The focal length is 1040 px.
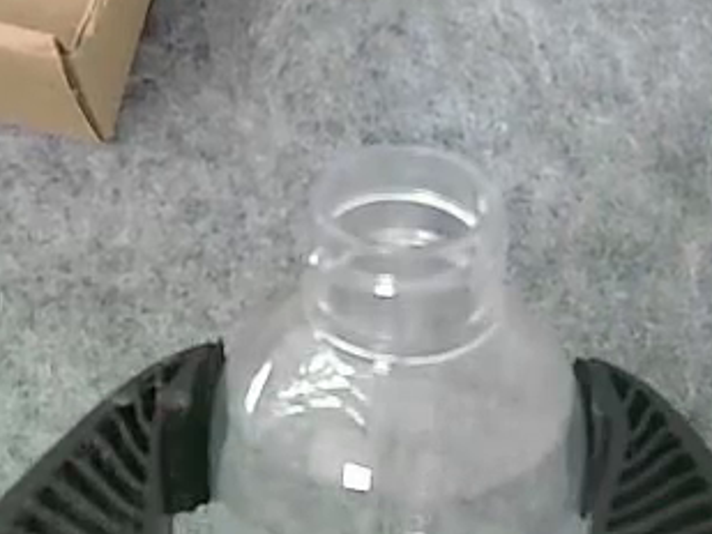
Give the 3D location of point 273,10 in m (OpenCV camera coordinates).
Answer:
(-0.019, -0.057, 0.230)

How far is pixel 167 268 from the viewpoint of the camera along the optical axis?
0.709 ft

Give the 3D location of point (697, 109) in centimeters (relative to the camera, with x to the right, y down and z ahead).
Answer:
(7.8, -3.6, 23.2)

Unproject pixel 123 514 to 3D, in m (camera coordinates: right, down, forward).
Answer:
(-0.023, 0.025, 0.106)

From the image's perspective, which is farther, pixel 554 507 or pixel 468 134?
pixel 468 134

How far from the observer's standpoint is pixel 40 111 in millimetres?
201

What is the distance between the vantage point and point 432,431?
130 mm

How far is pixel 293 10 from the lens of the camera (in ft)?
0.76

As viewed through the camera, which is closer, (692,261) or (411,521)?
(411,521)

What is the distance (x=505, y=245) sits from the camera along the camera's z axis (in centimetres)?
21.9

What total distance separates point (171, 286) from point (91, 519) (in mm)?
114

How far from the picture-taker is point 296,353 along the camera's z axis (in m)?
0.14

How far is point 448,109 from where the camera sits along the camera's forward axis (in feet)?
0.75

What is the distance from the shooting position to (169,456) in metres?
0.12

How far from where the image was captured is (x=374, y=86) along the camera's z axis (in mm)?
228

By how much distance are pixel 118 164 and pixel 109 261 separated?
0.069ft

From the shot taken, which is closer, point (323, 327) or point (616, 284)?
point (323, 327)

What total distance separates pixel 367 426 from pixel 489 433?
0.01m

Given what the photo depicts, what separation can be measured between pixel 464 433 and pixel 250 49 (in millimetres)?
126

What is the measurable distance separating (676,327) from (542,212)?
3.7cm
